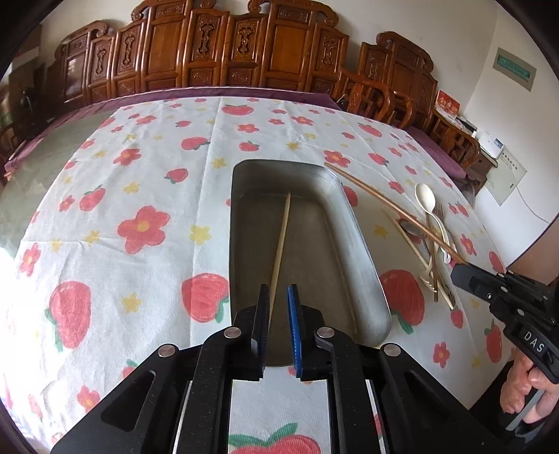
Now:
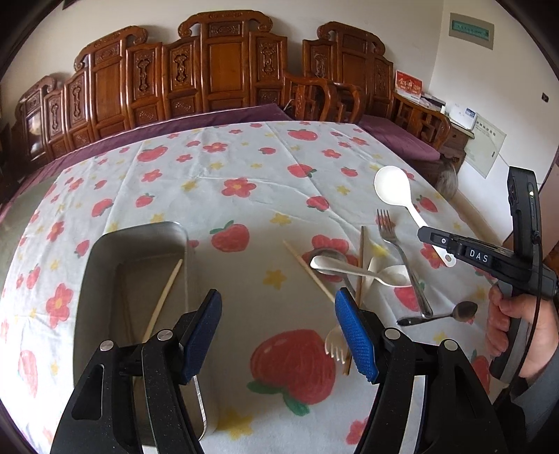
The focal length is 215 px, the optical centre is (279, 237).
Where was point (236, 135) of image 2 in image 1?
[316, 115]
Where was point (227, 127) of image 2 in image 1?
[305, 106]
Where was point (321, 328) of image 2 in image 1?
[413, 271]
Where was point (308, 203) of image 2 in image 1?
[390, 185]
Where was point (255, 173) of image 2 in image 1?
[345, 151]
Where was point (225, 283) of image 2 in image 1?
hidden
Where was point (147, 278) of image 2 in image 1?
[276, 212]
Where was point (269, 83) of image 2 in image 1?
[325, 74]
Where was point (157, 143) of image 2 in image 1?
[238, 102]
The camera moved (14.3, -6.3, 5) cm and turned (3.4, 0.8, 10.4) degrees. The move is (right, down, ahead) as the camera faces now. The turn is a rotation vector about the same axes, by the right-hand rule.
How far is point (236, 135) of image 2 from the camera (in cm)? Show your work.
Same point in image 1: (316, 115)
Lens distortion: too large to triangulate
Depth ≈ 48.8 cm
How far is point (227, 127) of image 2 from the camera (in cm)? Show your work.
Same point in image 1: (305, 106)
Lens distortion: too large to triangulate
Depth ≈ 52.9 cm
